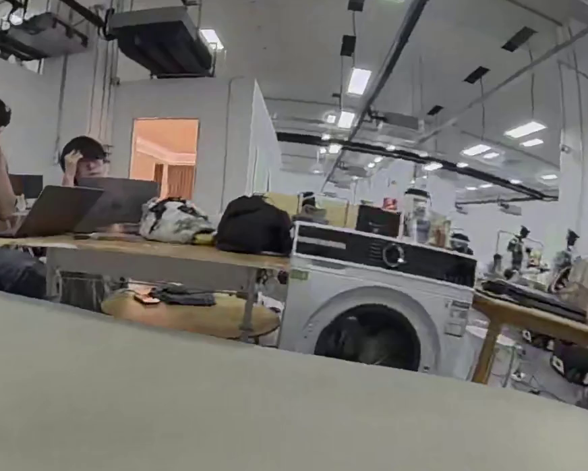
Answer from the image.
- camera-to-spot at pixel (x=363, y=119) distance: 322.5 inches
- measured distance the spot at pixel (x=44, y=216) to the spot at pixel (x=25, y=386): 31.5 inches
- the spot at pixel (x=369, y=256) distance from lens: 44.6 inches
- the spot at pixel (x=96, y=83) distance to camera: 208.5 inches
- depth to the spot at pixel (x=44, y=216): 41.1 inches
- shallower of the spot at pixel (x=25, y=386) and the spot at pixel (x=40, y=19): The spot at pixel (x=25, y=386)
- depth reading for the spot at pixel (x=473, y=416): 25.7 inches
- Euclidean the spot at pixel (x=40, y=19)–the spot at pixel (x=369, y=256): 210.1 inches
